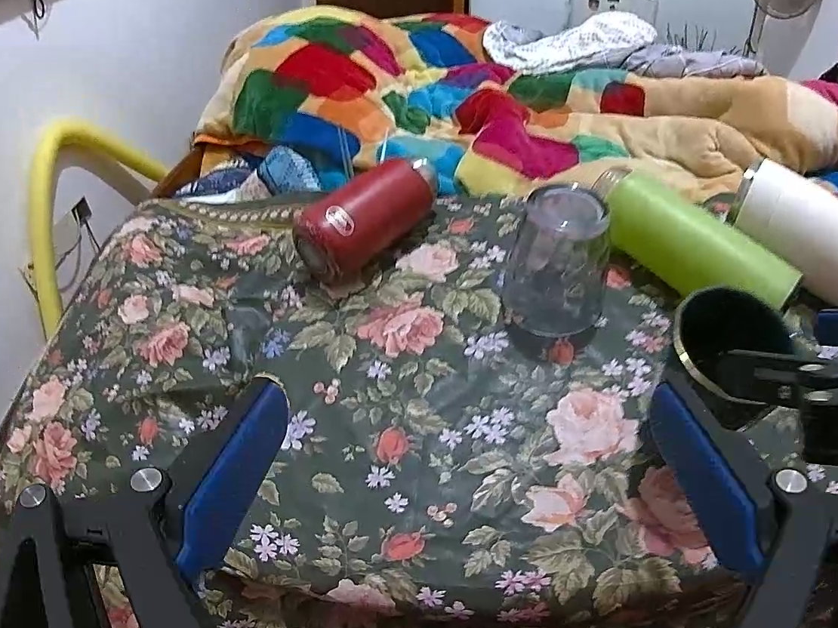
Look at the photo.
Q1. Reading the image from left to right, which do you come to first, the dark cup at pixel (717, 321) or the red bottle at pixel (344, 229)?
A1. The red bottle.

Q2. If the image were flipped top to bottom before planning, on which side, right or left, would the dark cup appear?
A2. Right.

